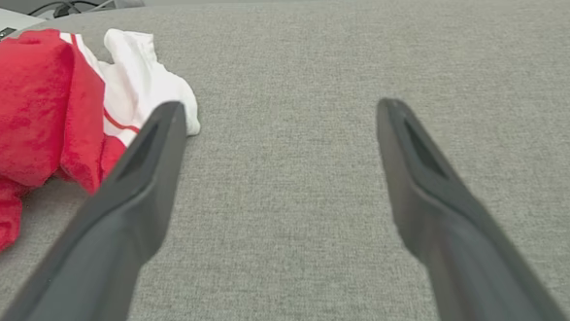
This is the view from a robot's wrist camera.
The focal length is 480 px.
Q1. Tell which is farther away: the spot at column 515, row 183 or the spot at column 527, row 312. Reply in plain English.
A1. My answer is the spot at column 515, row 183.

Q2. What is the distance between the camera and the spot at column 256, row 69? Reply in plain English.
A2. It's about 335 millimetres away.

Q3. The spot at column 161, row 317 is it farther from camera than the spot at column 410, row 17? True or false?
A3. false

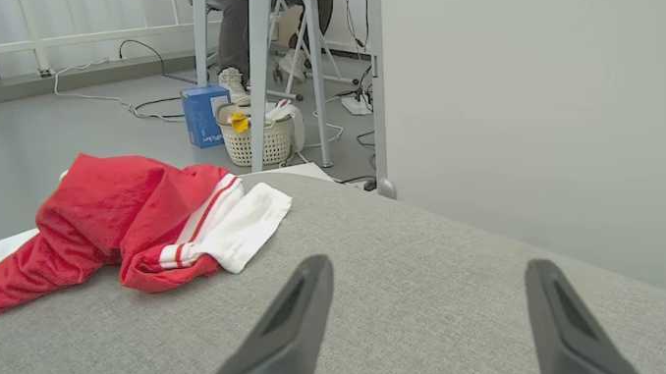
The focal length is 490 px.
Q4. Tell which is farther away: the spot at column 213, row 205 or the spot at column 600, row 143. Reply in plain English.
A4. My answer is the spot at column 600, row 143.

Q5. What is the distance between the camera and the spot at column 434, row 73? Reply in plain English.
A5. It's about 660 millimetres away.

Q6. The spot at column 66, row 220 is it farther from camera than the spot at column 41, row 184? True or false?
A6. false

